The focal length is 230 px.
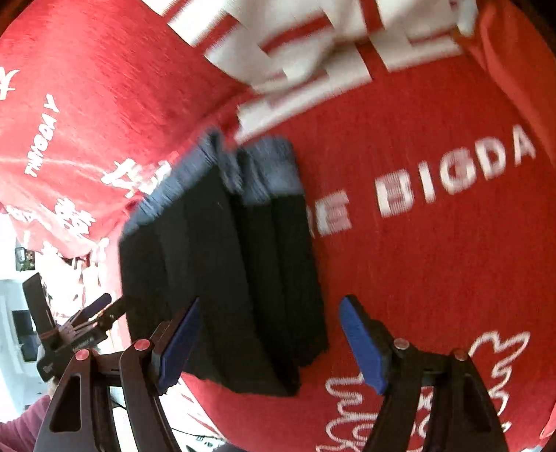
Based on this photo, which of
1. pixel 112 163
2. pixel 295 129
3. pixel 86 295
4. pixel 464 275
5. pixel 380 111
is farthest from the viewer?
pixel 86 295

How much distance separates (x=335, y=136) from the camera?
181 millimetres

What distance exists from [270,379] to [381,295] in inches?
3.68

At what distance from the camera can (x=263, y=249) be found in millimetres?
145

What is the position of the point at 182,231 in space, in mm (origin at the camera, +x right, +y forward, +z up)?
(-74, 166, -4)

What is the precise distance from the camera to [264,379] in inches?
4.70

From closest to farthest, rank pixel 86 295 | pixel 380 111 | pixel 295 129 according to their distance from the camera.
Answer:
1. pixel 380 111
2. pixel 295 129
3. pixel 86 295

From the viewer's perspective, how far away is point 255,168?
164mm

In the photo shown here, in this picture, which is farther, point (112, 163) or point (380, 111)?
point (112, 163)

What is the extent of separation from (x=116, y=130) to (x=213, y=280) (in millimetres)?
266

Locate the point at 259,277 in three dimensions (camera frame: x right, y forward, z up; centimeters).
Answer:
(-1.2, 14.0, -3.2)

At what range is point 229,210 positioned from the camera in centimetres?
14.1

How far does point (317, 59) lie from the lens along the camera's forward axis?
0.602 feet

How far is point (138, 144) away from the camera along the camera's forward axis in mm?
268

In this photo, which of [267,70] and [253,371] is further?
[267,70]

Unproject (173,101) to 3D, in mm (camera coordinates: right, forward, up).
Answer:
(-119, 213, 145)

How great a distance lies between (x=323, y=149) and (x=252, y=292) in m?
0.132

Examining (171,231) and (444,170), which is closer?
(444,170)

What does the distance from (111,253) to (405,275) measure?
686mm

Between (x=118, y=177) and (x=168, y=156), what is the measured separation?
4.73 inches

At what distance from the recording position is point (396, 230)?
0.469 ft

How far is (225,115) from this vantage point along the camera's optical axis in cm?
24.7

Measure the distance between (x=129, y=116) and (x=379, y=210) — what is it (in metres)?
0.298
